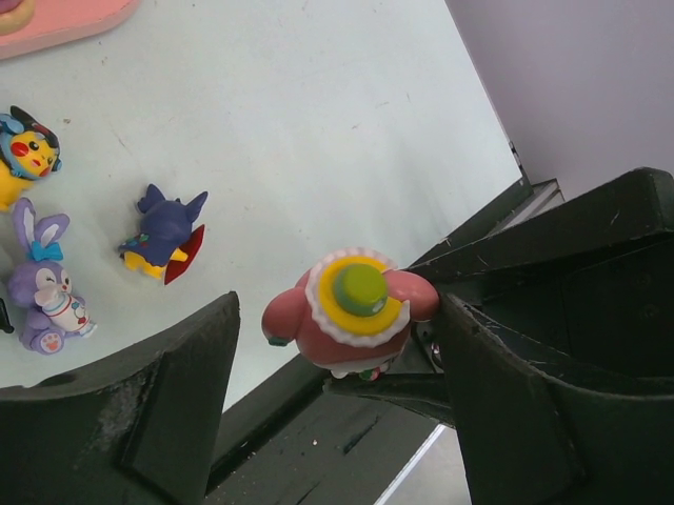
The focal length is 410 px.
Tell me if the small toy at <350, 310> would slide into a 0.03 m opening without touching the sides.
No.
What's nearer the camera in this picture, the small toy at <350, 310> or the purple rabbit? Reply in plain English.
Of the small toy at <350, 310> and the purple rabbit, the lower depth value goes to the small toy.
